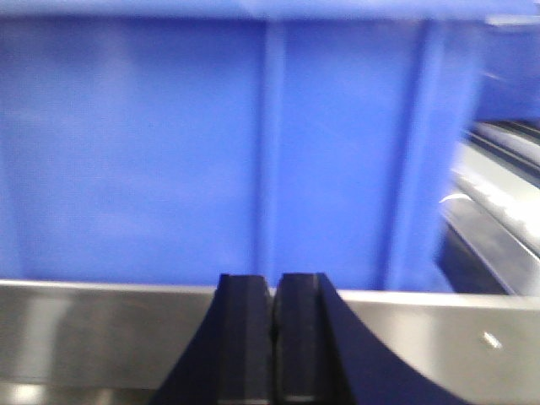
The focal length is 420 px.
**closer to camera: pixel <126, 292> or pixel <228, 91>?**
Pixel <228, 91>.

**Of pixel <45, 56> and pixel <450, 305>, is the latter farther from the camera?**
Yes.

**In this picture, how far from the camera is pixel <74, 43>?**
18 cm.

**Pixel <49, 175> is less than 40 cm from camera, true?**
Yes.

